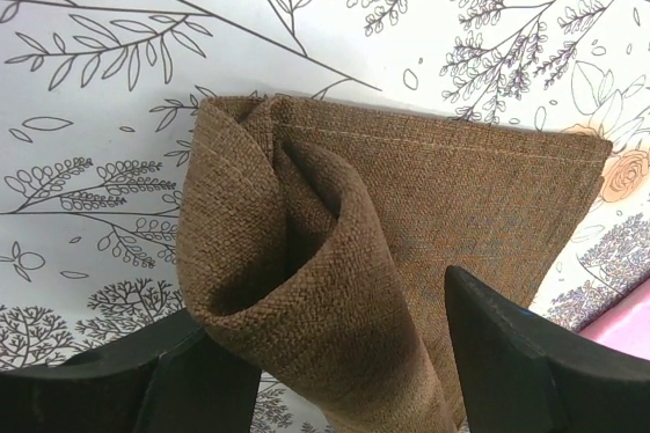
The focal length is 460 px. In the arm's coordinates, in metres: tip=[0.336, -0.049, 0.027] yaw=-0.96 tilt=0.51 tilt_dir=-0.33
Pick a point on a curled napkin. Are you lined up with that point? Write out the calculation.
Curled napkin: at (328, 214)
Where the gripper would land: (357, 274)
Offset right in the image ≈ -0.014 m
Offset up in the image ≈ 0.036 m
Image right, in the arm's axes = (cos(yaw), sin(yaw)) = (cos(-0.96), sin(-0.96)) = (0.574, -0.819)
Image up, in the arm's axes = (-sin(yaw), cos(yaw)) = (0.819, 0.574)
Move = offset right × image right + offset up × image up = -0.014 × (0.574, -0.819) + 0.036 × (0.819, 0.574) = (0.021, 0.032) m
Target = tip + move = (0.336, -0.049) + (0.021, 0.032) = (0.357, -0.017) m
Distance to move = √(0.021² + 0.032²) = 0.038 m
Lined up (within 0.02 m)? 0.038 ≥ 0.02, so no
